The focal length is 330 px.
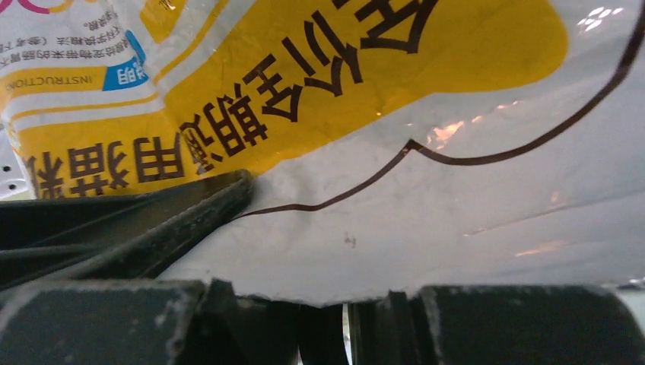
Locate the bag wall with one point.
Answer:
[395,106]

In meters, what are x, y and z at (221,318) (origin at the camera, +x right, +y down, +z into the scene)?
(-0.011, 0.014, 0.034)

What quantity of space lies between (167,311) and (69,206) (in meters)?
0.077

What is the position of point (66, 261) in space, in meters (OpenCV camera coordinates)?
(-0.058, 0.018, 0.073)

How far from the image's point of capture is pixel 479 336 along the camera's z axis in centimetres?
3.1

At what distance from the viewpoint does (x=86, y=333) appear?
32mm

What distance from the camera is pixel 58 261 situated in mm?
72

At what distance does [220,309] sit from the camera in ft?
0.111

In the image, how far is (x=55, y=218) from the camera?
87 mm

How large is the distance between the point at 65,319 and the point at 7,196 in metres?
0.408

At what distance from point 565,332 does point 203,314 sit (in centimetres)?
3.5

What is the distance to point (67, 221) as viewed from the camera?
88 millimetres

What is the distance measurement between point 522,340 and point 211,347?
0.030m

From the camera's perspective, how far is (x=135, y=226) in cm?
8.8

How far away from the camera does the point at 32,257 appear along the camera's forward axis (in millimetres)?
70
